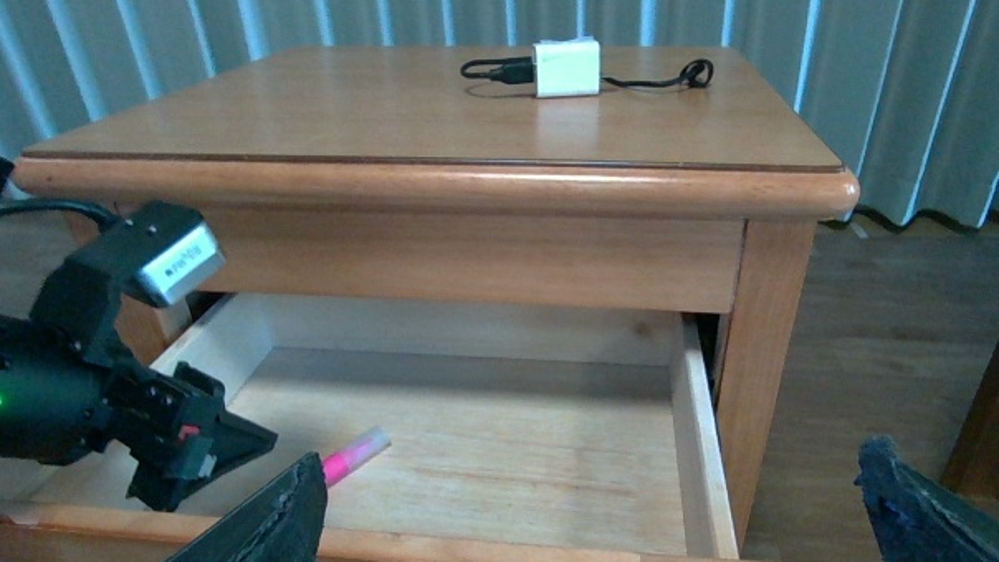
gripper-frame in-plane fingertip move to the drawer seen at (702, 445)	right 8.3 centimeters, down 16.4 centimeters
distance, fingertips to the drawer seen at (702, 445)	26.9 centimeters
